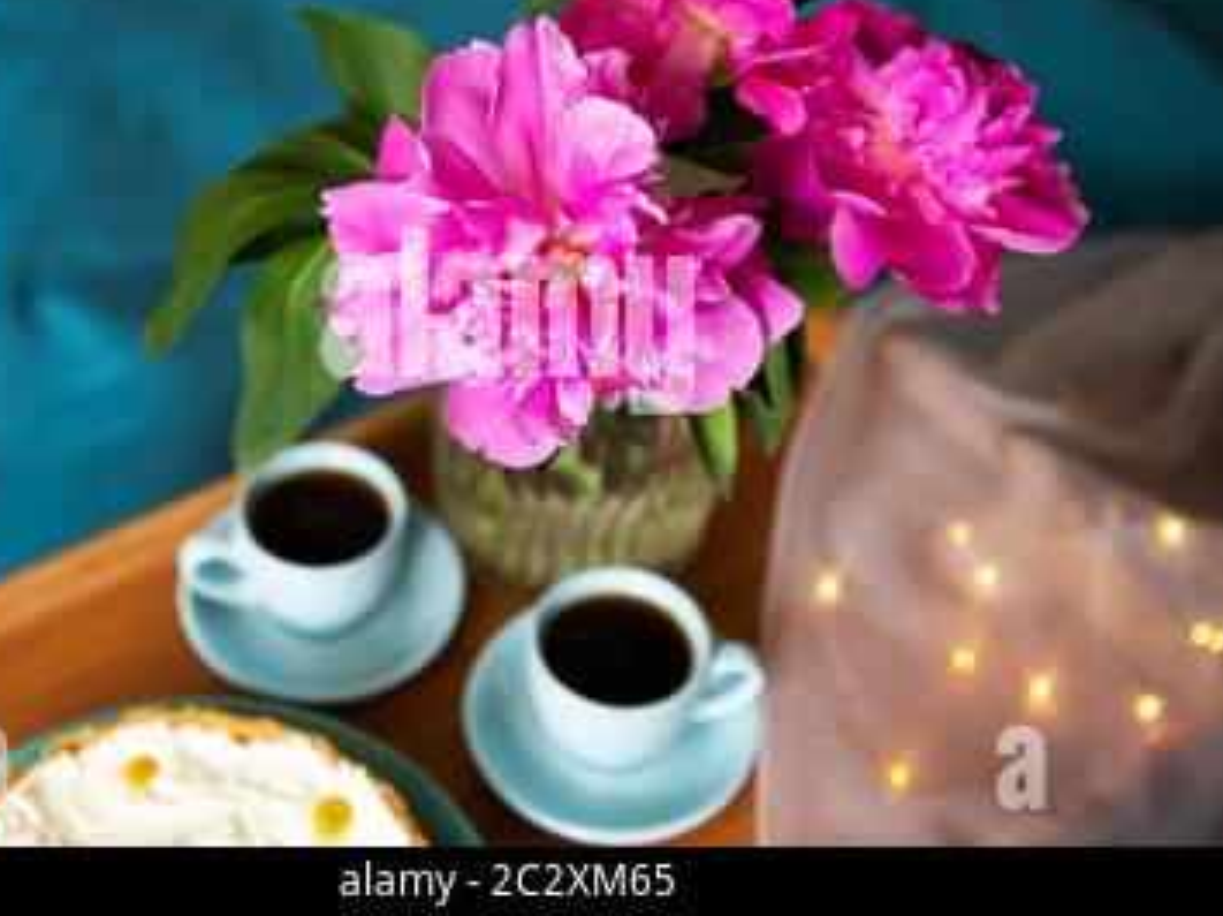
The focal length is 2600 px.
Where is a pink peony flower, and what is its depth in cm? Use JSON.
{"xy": [537, 226], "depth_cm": 91.0}
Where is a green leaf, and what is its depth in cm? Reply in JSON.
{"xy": [285, 350], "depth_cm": 109.2}
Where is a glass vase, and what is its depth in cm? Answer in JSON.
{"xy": [578, 502], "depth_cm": 119.8}
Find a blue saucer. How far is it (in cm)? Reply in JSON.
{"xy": [582, 786], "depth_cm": 118.2}
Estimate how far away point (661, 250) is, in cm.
92.1
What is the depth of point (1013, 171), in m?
0.963
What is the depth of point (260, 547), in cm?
118.7
